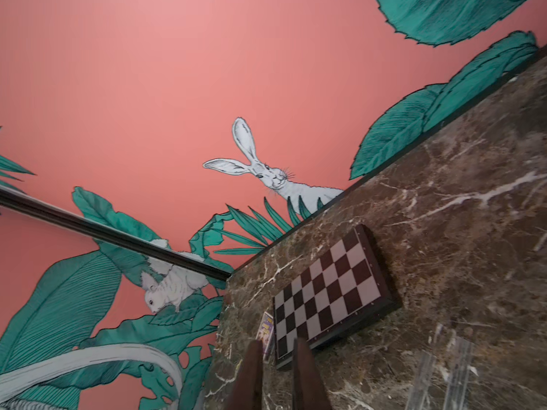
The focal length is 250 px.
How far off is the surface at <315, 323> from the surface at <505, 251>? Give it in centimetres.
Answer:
About 29.3 centimetres.
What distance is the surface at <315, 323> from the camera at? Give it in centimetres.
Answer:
Somewhere near 44.3 centimetres.
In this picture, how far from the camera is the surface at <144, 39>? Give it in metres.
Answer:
0.411 metres, roughly.
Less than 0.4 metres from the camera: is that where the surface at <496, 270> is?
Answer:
yes
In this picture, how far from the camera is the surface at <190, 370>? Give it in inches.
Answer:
31.2 inches from the camera.
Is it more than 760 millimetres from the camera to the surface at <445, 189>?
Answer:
no
